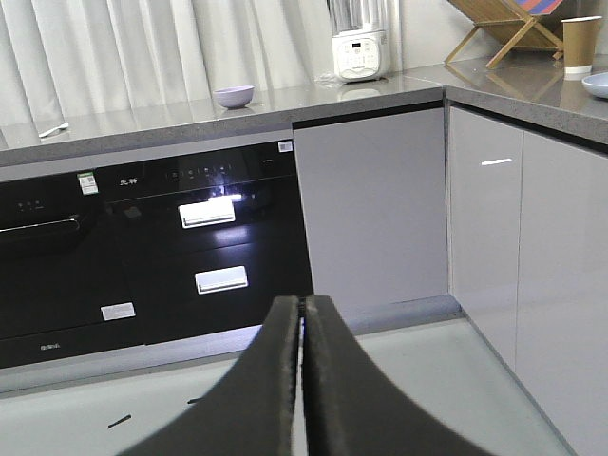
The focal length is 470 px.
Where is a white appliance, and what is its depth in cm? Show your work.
Position in the image: (362, 52)
Edges: (332, 41), (386, 37)
Size in the image = sqrt((386 - 332)^2 + (41 - 37)^2) = 54 px
True size ≈ 19.0 cm
Distance = focal length * true size / size in the image = 470 * 19.0 / 54 = 165.4 cm
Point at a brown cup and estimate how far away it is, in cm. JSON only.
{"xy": [581, 30], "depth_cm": 115.5}
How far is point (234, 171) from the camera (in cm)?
142.9
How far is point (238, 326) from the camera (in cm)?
163.1
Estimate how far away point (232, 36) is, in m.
1.87
